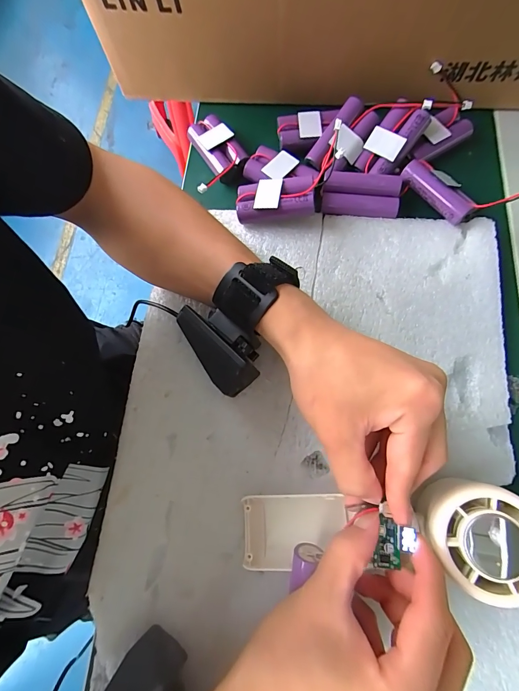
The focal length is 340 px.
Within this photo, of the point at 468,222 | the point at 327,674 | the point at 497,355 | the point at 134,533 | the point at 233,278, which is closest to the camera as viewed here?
the point at 327,674

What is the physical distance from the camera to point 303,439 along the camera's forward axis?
9.76 inches

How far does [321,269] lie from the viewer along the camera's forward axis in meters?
0.283

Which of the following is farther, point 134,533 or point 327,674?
point 134,533

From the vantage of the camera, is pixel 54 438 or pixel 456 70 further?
pixel 456 70

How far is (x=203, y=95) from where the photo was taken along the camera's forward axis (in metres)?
0.350

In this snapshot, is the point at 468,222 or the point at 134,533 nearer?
the point at 134,533

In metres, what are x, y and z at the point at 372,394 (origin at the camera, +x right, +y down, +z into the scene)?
(0.057, 0.025, 0.172)

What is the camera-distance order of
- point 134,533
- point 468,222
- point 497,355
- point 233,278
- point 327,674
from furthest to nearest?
1. point 468,222
2. point 497,355
3. point 134,533
4. point 233,278
5. point 327,674

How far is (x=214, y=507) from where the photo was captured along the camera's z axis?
0.775 ft

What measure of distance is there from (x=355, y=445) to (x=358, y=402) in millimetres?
23

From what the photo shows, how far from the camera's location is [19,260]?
0.778 ft

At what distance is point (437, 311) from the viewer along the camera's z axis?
0.268 metres

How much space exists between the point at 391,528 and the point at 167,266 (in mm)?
221

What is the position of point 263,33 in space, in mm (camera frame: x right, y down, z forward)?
(3, -267, 290)

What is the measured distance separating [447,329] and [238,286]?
0.170 meters

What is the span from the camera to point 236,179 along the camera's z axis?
1.065ft

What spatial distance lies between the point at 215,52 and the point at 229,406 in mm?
316

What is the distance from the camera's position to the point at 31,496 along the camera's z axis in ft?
0.680

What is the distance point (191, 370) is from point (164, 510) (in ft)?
0.328

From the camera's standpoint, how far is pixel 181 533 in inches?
9.11

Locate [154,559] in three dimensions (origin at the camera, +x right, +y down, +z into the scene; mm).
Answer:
(-70, 143, 225)

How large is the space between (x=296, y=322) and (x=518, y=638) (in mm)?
233
